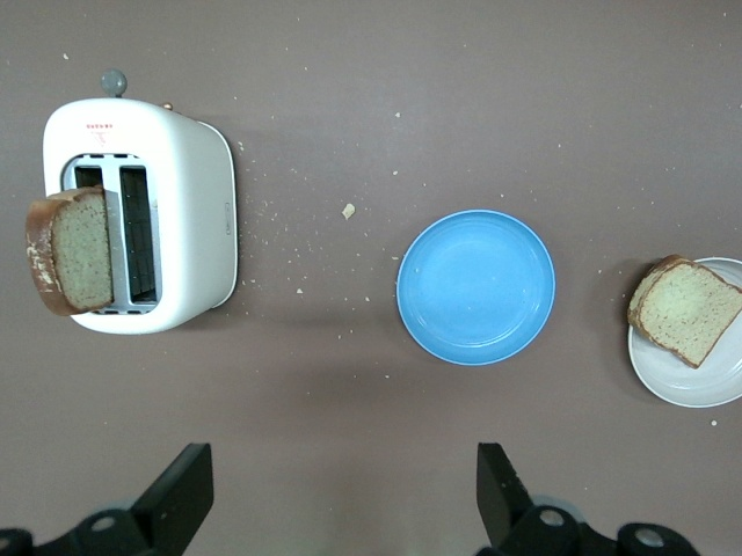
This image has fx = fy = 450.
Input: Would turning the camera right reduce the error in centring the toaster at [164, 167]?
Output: No.
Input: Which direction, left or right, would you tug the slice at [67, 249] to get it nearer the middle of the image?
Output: Right.
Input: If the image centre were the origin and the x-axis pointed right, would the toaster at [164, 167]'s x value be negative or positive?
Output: Negative.
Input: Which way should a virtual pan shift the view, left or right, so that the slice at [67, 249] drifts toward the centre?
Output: Left.
